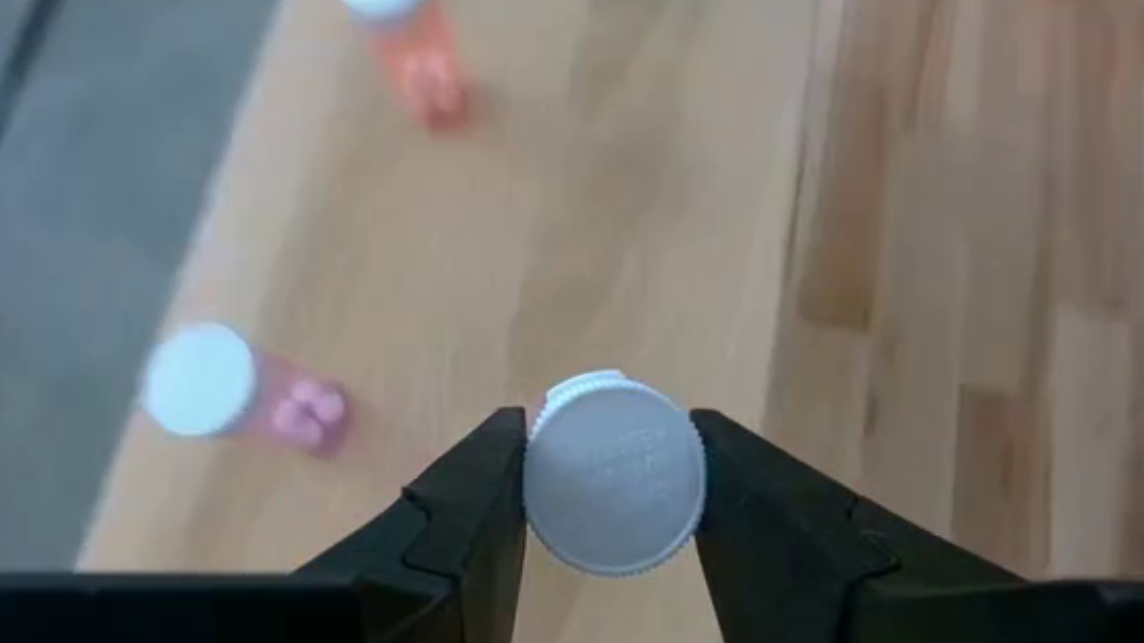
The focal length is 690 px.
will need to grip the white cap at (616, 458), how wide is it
Approximately 2.3 centimeters.

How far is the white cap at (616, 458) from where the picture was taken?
Approximately 8.8 centimeters.

